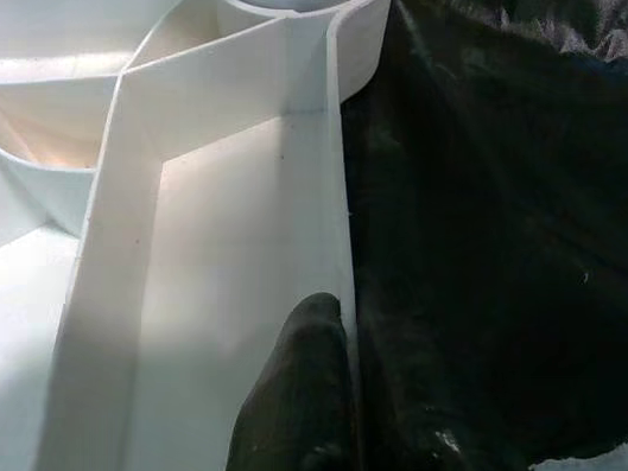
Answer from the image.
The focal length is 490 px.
straight-line distance the surface at (435, 350) to the surface at (281, 208):
9 centimeters.
Euclidean the surface at (549, 272)–the surface at (50, 384):
13 centimeters.
range offset the surface at (143, 182) behind the surface at (535, 260):
2 centimeters.
sensor-to-surface at (281, 208) distance:
15 centimeters.
camera range to the surface at (56, 388):
10 centimeters.
